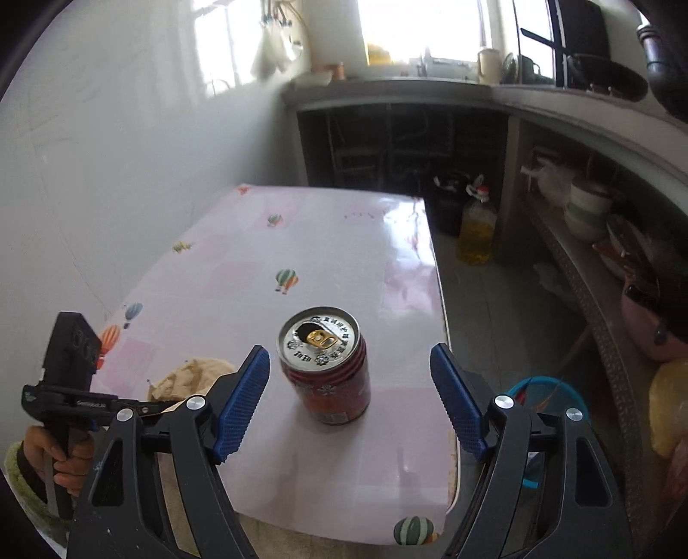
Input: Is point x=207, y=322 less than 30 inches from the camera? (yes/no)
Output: Yes.
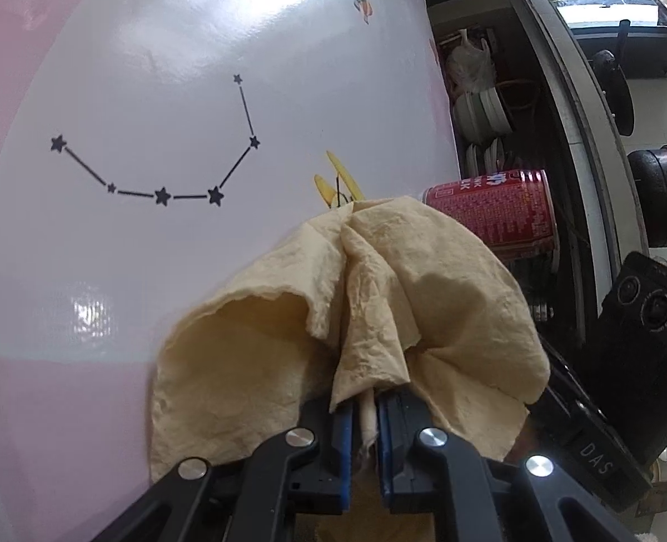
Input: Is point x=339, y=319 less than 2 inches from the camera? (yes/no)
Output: No.
